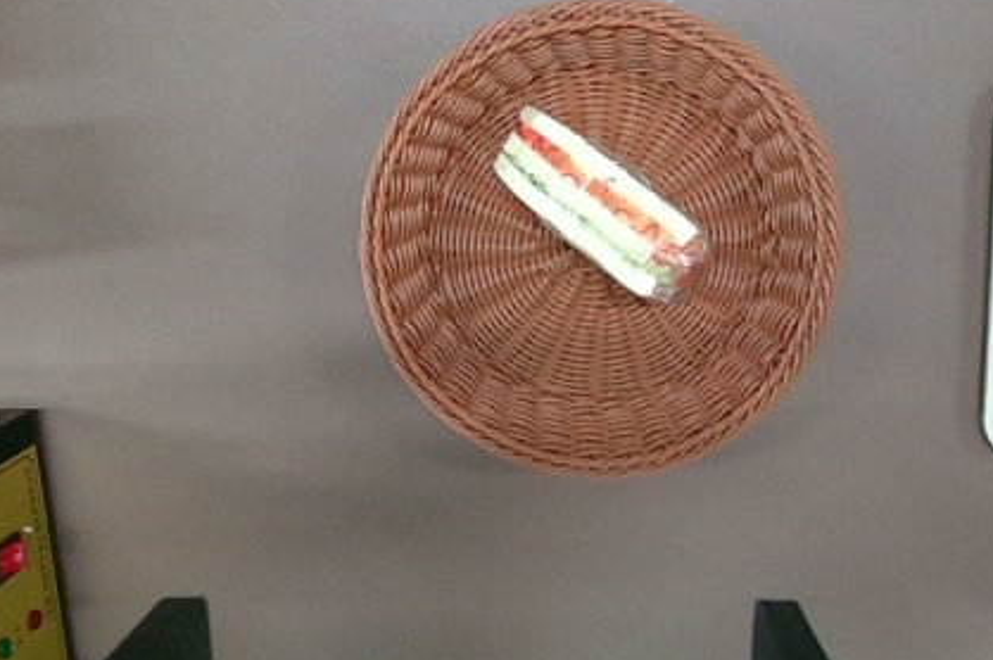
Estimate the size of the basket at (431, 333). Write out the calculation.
Actual span ~ 28.9 cm
Edges: (365, 209), (840, 262)
Apparent span = sqrt((840 - 365)**2 + (262 - 209)**2) = 478 px
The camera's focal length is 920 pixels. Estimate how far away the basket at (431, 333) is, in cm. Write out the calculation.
Distance from the camera = focal length * actual span / apparent span = 920 * 28.9 / 478 = 55.6 cm
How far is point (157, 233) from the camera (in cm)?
61.8
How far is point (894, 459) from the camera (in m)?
0.647
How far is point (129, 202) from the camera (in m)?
0.614
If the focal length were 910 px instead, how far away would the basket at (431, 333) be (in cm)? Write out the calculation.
Distance from the camera = focal length * actual span / apparent span = 910 * 28.9 / 478 = 55.0 cm
